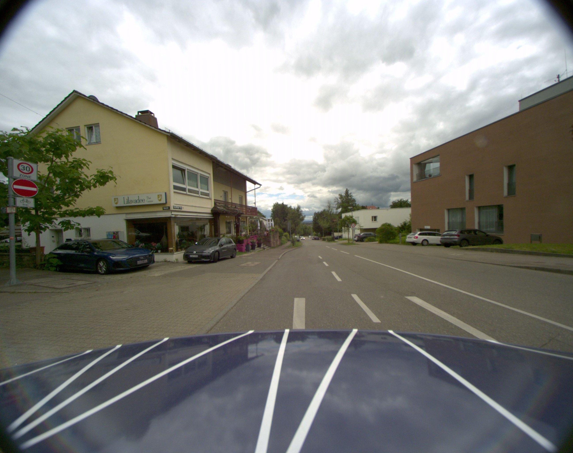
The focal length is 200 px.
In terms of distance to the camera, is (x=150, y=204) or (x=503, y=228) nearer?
(x=150, y=204)

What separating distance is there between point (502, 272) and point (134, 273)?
1525 cm

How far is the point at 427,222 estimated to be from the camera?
25.1 m

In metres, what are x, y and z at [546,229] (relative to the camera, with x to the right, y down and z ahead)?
(19.06, 0.09, 14.83)

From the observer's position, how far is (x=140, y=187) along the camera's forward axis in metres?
11.4

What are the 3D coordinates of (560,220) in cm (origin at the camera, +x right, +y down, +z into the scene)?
(1909, -57, 1409)

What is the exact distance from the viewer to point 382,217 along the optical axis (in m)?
49.6

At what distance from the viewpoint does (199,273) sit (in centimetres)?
896

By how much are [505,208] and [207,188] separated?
24.8 metres

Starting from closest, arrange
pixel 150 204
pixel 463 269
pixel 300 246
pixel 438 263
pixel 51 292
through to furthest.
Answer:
pixel 51 292 → pixel 463 269 → pixel 438 263 → pixel 150 204 → pixel 300 246

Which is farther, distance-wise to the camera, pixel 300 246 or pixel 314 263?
pixel 300 246

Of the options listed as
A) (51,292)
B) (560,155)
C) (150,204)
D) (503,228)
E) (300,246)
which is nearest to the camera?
(51,292)

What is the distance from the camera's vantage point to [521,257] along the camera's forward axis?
10406 millimetres

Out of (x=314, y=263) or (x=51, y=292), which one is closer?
(x=51, y=292)

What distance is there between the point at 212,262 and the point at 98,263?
461cm

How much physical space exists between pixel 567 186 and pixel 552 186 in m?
0.73

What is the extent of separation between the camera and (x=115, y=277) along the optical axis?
330 inches

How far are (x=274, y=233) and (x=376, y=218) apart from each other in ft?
138

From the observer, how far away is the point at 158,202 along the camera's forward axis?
1102 centimetres

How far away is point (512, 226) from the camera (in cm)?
1677

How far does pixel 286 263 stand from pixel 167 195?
7.65 metres

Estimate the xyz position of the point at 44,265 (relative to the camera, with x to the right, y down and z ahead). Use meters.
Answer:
(-10.17, 1.52, 8.42)

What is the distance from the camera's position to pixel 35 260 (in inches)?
330
